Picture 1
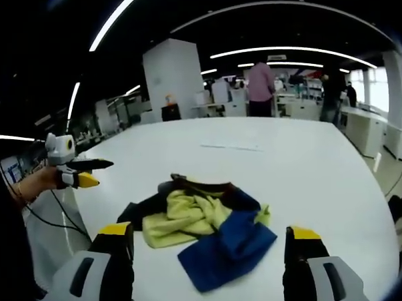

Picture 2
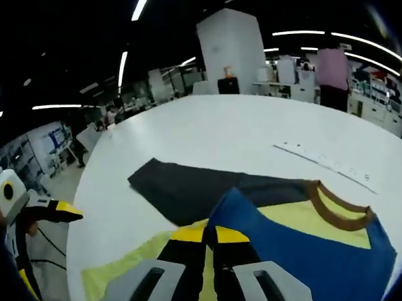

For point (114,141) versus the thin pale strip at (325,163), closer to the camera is the thin pale strip at (325,163).
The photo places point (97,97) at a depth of 403.8 cm.
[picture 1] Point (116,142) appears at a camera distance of 124.9 cm.
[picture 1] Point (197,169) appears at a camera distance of 46.2 cm.
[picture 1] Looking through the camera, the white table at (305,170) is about 33.2 cm away.
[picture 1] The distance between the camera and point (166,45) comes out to 244.1 cm.
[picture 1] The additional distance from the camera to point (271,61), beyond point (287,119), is 358.4 cm.
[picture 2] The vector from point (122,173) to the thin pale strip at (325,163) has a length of 52.6 cm.
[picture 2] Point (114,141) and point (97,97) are 515.8 cm apart.
